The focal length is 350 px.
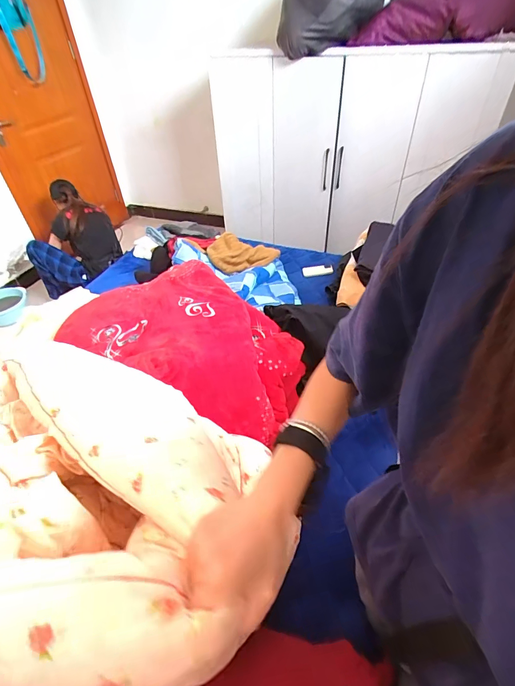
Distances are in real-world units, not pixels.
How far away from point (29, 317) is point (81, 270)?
1048 mm

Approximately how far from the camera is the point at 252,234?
2.663m

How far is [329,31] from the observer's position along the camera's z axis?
6.162 ft

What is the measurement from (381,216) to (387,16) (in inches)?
41.39

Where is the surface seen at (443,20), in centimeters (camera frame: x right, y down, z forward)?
(90.6, -157.0, 169.6)

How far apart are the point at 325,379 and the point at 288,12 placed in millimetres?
2438

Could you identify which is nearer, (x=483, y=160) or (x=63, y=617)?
(x=483, y=160)

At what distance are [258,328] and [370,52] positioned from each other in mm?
1680

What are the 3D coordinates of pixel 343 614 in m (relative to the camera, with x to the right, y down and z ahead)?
(0.180, 0.569, 0.731)

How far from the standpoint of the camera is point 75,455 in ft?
1.594

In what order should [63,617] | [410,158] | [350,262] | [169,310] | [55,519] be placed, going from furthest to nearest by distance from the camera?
[410,158], [350,262], [169,310], [55,519], [63,617]

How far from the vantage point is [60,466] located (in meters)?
0.539

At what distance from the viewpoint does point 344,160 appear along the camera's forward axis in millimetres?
2154

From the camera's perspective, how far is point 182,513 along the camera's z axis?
14.41 inches

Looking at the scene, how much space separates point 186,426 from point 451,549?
1.147 feet

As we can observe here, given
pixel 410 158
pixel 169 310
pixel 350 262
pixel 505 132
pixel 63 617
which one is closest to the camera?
pixel 505 132

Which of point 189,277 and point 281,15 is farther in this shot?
point 281,15

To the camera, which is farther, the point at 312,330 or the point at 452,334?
the point at 312,330

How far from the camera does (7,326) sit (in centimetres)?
238.9

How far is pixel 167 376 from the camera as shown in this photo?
85.8cm

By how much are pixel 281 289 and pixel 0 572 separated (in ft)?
4.629

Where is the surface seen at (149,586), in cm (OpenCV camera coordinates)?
(-8.8, 19.8, 28.4)

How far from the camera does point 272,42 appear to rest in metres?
1.990
